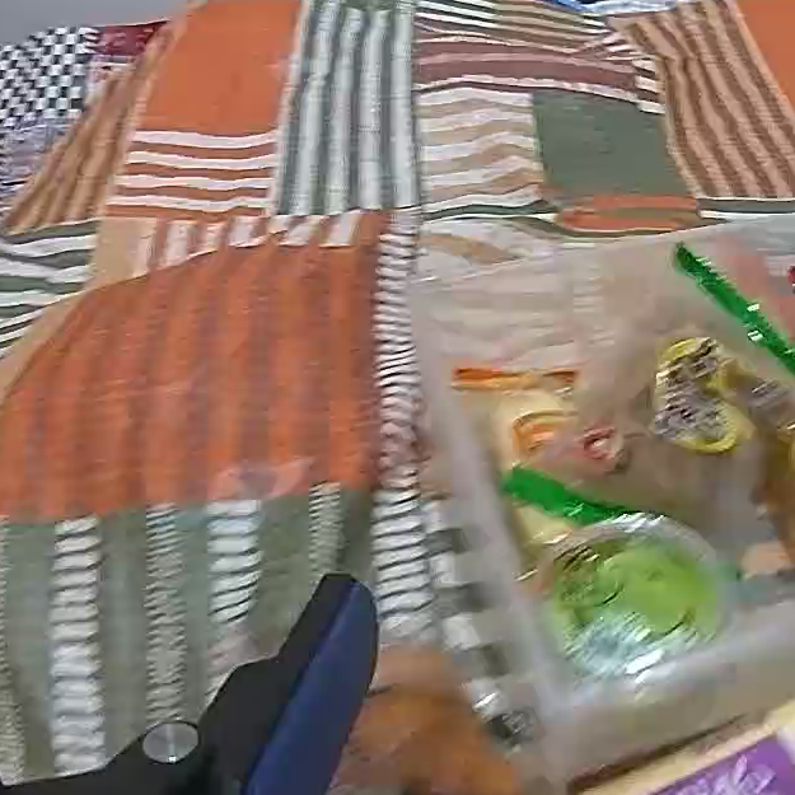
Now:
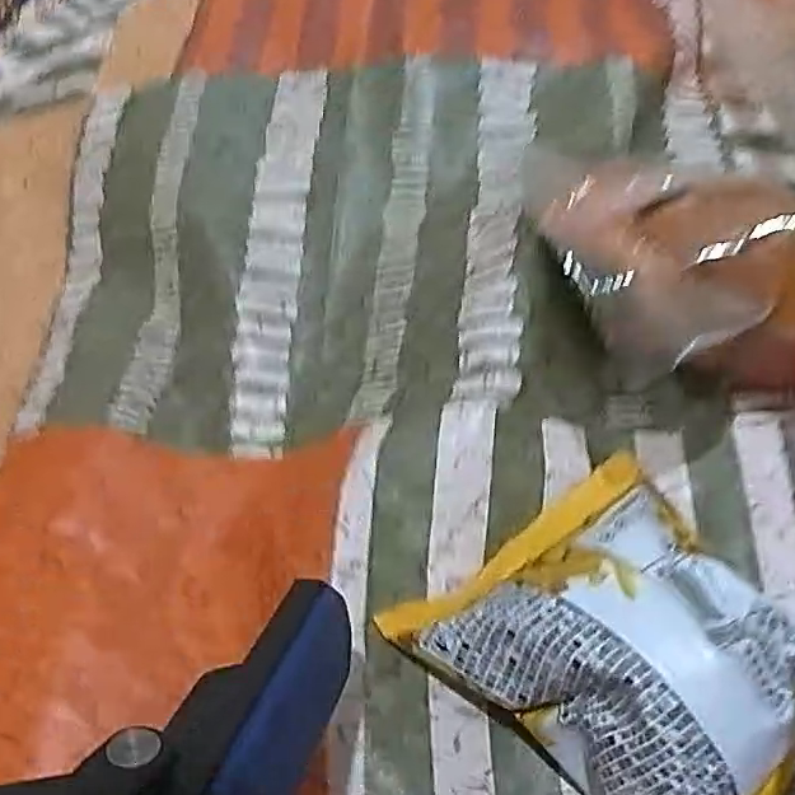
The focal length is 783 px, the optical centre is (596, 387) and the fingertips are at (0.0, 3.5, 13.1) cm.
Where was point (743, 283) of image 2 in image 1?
[402, 766]
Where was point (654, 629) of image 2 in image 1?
out of view
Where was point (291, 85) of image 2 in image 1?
[69, 532]
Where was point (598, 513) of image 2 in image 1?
out of view
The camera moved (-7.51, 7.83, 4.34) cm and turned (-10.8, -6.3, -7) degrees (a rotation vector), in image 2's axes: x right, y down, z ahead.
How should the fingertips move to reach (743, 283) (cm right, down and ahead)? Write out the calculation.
Match in image 1: (402, 766)
Lens distortion: too large to triangulate
Estimated depth ≈ 15.0 cm
Right of the camera = (x − centre x) × depth / focal length = (743 − 596) × 15.0 / 783 = 2.8 cm
Down from the camera = (y − centre y) × depth / focal length = (283 − 387) × 15.0 / 783 = -2.0 cm
From the fingertips = (right, down, depth) − fingertips = (2.8, -2.0, 15.0) − (0.0, 3.5, 13.1) = (2.8, -5.5, 1.9) cm
If I closed now, would that point be between the fingertips? no
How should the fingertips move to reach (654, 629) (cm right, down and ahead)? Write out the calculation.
Match in image 1: out of view, so can't triangulate
Estimated depth ≈ 12.7 cm
Right of the camera ≈ 1.0 cm
Down from the camera ≈ 4.1 cm
From the fingertips = (right, down, depth) − fingertips = (1.0, 4.1, 12.7) − (0.0, 3.5, 13.1) = (1.0, 0.6, -0.4) cm
If I closed now, would that point be between the fingertips? yes
